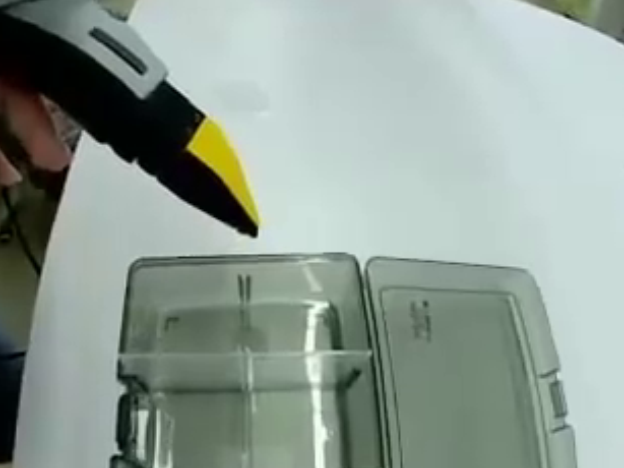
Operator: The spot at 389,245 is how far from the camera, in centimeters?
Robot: 28.5 cm
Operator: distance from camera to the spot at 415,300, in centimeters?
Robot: 23.1 cm
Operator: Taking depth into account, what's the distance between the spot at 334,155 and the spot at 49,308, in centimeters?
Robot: 23.3 cm
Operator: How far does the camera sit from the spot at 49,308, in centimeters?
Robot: 23.1 cm
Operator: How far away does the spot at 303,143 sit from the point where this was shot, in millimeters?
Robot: 337 mm
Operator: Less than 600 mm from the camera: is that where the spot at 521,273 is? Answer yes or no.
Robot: yes
